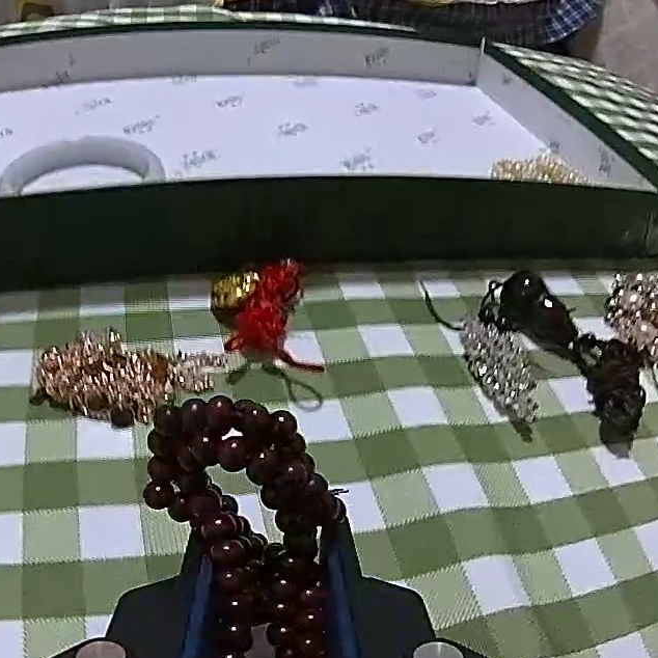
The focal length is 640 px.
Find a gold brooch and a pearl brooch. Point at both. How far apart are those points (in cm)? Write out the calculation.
Gold brooch: at (107, 374), depth ≈ 17.4 cm
Pearl brooch: at (657, 317), depth ≈ 21.3 cm
Offset across the image ≈ 19.4 cm
Depth offset = 21.3 − 17.4 = 3.9 cm
Total distance = √(offset across the image² + depth offset²) = √(19.4² + 3.9²) = 19.8 cm
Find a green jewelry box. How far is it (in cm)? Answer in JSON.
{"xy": [273, 228], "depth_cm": 20.9}
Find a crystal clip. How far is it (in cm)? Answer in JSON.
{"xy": [501, 358], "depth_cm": 19.5}
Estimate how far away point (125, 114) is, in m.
0.309
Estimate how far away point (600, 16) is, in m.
1.412
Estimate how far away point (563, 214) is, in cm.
22.9
